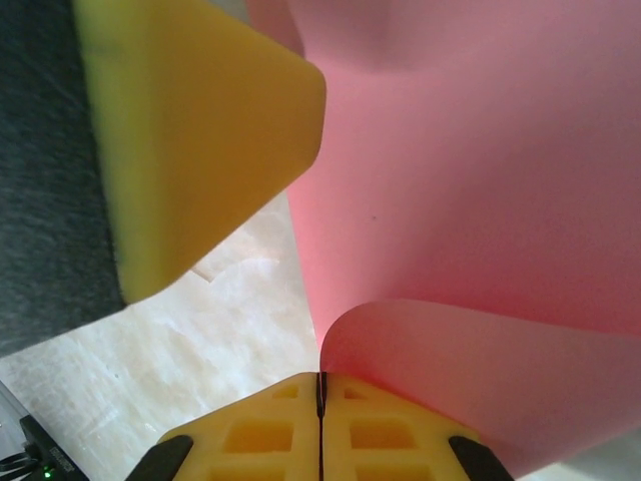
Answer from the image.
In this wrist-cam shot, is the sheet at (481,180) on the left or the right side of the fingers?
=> Right.
